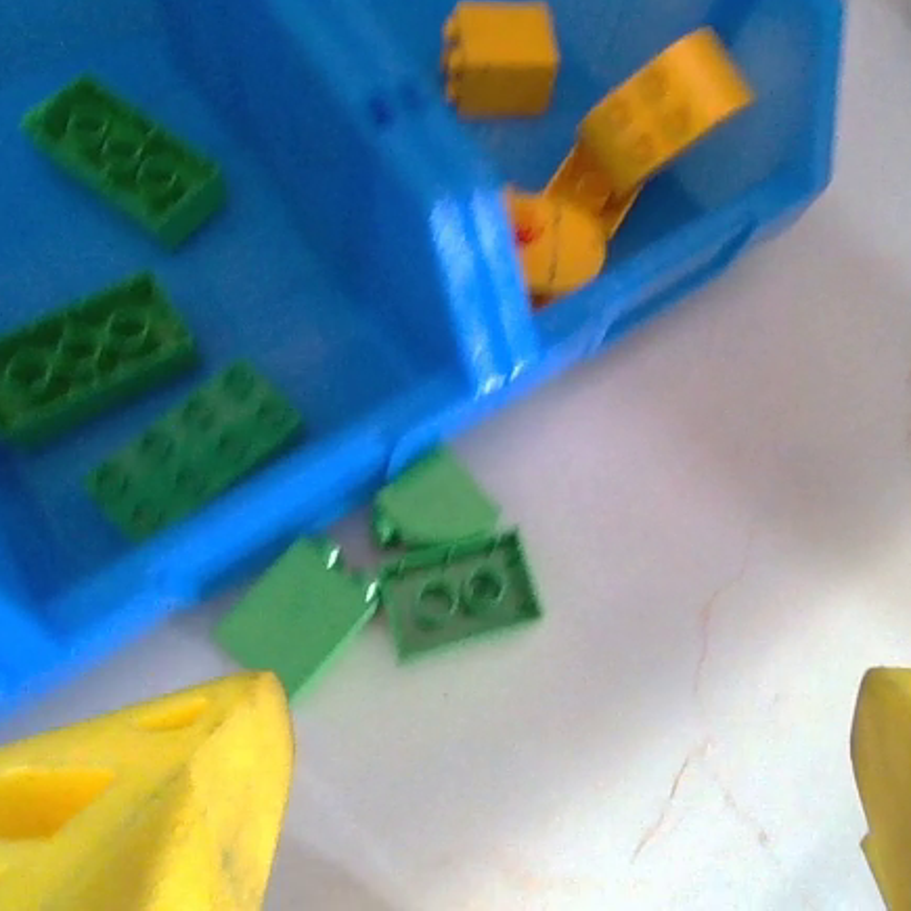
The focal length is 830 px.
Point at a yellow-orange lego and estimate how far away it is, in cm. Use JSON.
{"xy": [499, 61], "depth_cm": 32.9}
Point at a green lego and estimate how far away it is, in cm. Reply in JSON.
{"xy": [93, 135], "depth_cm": 29.8}
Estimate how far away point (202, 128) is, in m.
0.322
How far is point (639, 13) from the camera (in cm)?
32.9
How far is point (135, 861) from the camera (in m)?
0.063
